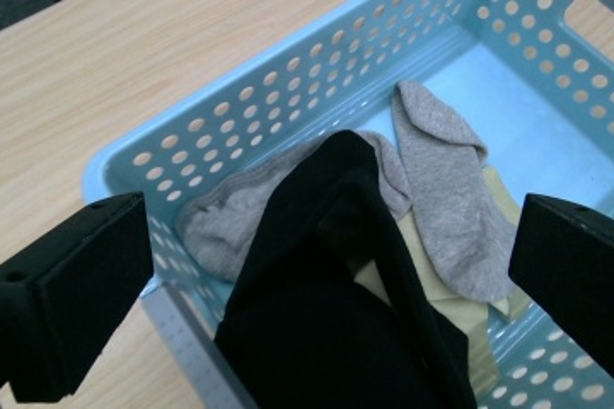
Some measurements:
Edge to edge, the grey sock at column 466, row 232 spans 2 inches.
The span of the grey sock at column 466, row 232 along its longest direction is 6 inches.
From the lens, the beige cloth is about 9 inches away.
